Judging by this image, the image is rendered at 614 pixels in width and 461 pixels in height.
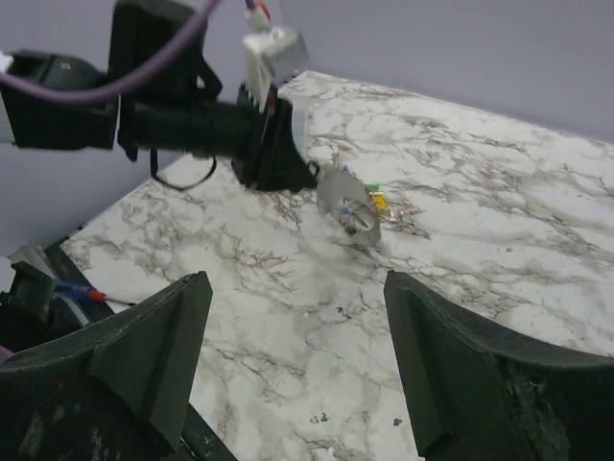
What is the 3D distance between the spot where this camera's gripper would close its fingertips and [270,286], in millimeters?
405

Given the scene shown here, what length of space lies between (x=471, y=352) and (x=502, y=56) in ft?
2.388

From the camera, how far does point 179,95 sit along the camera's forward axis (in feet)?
1.067

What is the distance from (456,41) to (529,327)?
52.3 centimetres

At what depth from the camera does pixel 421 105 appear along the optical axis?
0.775 m

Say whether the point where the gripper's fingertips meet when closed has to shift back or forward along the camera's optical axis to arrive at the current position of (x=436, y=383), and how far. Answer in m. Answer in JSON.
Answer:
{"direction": "back", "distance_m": 0.059}

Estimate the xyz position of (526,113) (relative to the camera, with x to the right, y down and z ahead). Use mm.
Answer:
(395, -218, 680)

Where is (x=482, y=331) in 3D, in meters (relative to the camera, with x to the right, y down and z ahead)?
(0.039, 0.022, 0.084)

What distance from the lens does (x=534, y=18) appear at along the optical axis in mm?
576

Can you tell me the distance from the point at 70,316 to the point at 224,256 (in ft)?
0.837

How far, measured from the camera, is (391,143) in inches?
27.91

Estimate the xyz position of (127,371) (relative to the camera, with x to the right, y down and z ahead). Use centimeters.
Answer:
(-4.2, 3.1, 8.5)

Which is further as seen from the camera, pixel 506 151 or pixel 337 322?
pixel 506 151

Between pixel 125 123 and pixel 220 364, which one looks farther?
pixel 220 364

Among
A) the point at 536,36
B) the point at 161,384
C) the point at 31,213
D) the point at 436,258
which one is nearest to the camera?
the point at 161,384

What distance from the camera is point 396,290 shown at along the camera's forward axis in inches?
5.14

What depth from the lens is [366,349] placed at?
0.458 meters

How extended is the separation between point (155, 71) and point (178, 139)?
0.215 feet

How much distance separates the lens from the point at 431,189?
612mm

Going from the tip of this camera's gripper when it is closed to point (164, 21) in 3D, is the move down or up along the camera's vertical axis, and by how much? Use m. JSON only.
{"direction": "up", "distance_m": 0.177}

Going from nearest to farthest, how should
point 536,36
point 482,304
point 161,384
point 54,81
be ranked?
1. point 161,384
2. point 54,81
3. point 482,304
4. point 536,36

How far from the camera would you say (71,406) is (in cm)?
6.5

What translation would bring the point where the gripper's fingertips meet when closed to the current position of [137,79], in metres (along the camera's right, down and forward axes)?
(-0.129, -0.140, 0.143)

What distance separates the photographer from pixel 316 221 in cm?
61.4

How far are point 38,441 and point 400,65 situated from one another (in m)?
0.867

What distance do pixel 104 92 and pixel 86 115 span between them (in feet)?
0.077

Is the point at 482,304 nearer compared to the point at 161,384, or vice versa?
the point at 161,384
